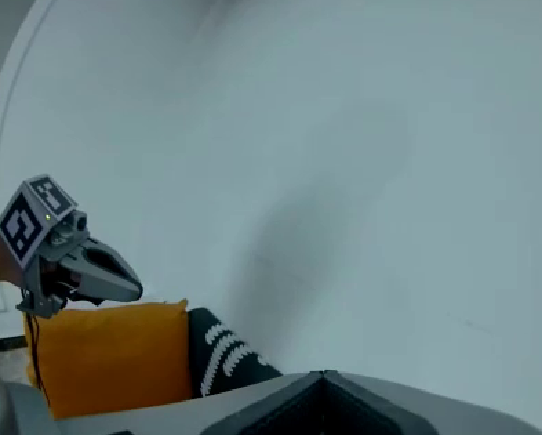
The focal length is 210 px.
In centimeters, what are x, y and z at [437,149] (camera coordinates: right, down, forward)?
(30.0, -14.6, 31.6)

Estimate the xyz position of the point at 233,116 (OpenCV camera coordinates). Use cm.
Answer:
(-14.7, -38.0, 79.9)

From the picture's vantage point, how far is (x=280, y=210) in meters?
0.57

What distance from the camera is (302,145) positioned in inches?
21.48

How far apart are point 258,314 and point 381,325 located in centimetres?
36.5

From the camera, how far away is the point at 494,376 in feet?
0.52

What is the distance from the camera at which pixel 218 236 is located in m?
0.75

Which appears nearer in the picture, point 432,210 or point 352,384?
point 352,384

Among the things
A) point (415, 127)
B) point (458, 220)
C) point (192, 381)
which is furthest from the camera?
point (192, 381)

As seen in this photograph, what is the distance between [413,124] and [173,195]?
1032 mm

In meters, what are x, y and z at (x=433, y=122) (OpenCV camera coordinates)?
(0.300, -0.207, 0.327)

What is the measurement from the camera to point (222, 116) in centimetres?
85.6

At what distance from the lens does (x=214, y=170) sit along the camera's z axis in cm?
82.1

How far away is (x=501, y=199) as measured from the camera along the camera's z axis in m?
0.22

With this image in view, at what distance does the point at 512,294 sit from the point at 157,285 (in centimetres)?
144.2

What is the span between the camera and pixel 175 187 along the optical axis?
3.426 feet

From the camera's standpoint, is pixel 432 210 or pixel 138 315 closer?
pixel 432 210

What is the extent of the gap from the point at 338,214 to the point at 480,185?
28.8 centimetres

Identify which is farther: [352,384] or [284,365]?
[284,365]

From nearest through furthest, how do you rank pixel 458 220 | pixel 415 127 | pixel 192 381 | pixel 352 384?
pixel 352 384
pixel 458 220
pixel 415 127
pixel 192 381

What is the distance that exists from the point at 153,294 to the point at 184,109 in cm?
106.4

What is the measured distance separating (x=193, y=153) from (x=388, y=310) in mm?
980

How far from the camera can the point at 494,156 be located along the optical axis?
0.786 ft
